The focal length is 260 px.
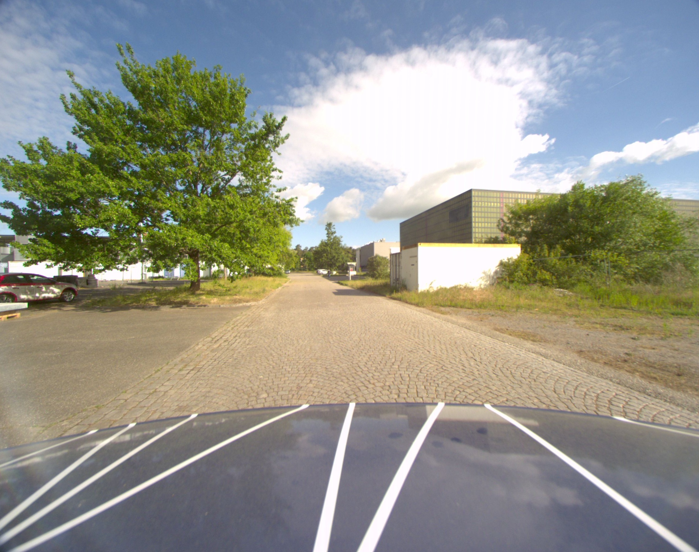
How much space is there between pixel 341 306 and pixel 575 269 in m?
12.4

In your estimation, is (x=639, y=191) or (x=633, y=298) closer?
(x=633, y=298)

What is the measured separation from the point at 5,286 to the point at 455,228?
35728 millimetres

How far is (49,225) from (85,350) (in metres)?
7.54

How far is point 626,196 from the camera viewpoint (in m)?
14.0

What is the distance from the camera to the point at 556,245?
1622 cm

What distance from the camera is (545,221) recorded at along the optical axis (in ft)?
55.9

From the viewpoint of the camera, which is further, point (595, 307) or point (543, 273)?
point (543, 273)

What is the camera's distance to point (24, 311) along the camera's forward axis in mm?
8976

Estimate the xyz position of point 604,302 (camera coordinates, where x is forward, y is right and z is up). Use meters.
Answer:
(10.76, 10.51, -1.10)

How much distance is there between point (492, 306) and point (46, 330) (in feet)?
46.3

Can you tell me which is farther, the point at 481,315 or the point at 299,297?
the point at 299,297

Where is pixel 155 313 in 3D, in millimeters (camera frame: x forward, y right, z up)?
(10435, -7613, -1454)

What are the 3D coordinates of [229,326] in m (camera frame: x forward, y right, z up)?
(8.04, -3.65, -1.53)

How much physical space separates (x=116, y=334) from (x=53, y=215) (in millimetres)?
7979

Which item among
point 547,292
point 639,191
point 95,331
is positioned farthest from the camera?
point 639,191

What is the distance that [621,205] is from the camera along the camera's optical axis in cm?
1435

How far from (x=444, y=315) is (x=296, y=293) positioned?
12027 mm

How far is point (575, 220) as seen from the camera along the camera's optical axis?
16.0m

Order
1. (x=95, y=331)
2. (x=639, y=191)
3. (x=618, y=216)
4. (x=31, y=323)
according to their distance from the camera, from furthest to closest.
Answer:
(x=618, y=216)
(x=639, y=191)
(x=31, y=323)
(x=95, y=331)

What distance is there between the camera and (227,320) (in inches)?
349

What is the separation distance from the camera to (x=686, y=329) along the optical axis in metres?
6.48

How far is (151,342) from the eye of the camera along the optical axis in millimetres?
6240
